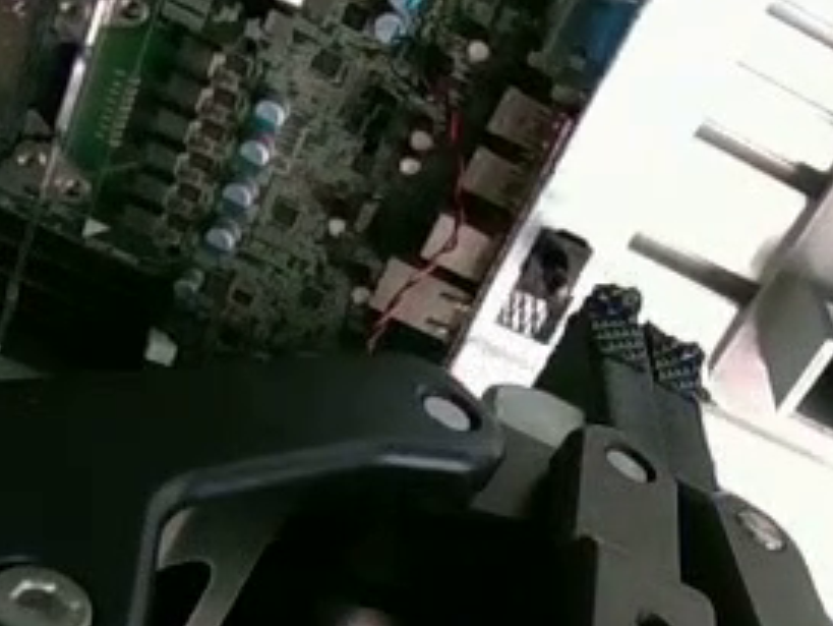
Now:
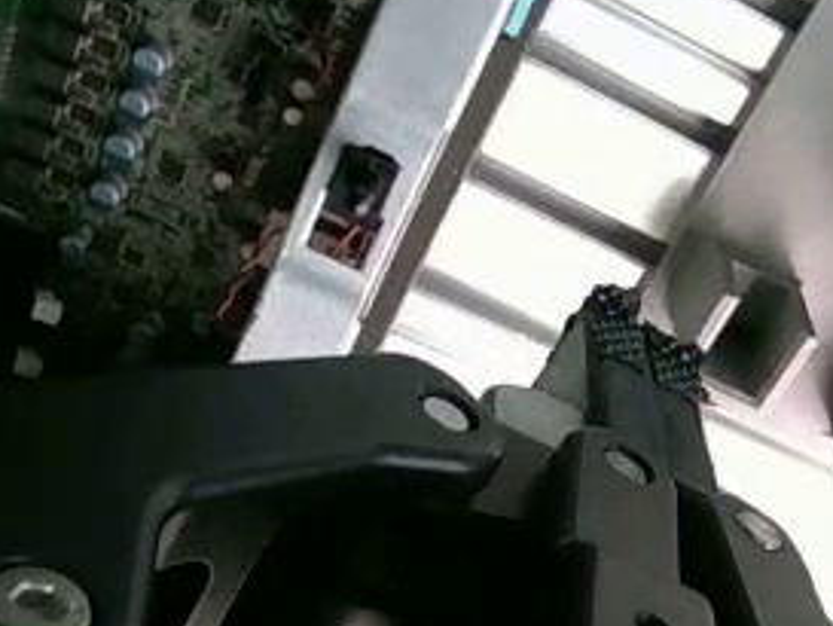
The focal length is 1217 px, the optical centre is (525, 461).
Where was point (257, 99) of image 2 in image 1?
[373, 148]
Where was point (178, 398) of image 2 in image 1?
on the gripper
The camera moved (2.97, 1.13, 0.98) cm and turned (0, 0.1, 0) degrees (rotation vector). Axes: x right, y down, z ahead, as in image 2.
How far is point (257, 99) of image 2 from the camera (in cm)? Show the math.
Match in image 1: (373, 148)
Lens distortion: small
With the camera's turn undone = (373, 148) rotated by (0, -0.1, 0) degrees = (371, 148)
Parallax in x = 371 - 257 = 114 px
Pixels from centre = 371 - 525 = -154 px
Depth = (focal length · move right - pixels from centre · move ahead) / parallax = (1217 · 2.97 - (-154) · 0.98) / 114 = (3614.49 - (-150.92)) / 114 = 3765.41 / 114 = 33.0 cm
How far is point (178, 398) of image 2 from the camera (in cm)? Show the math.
Match in image 1: it moves with the camera, so can't triangulate
Estimated depth ≈ 9.7 cm
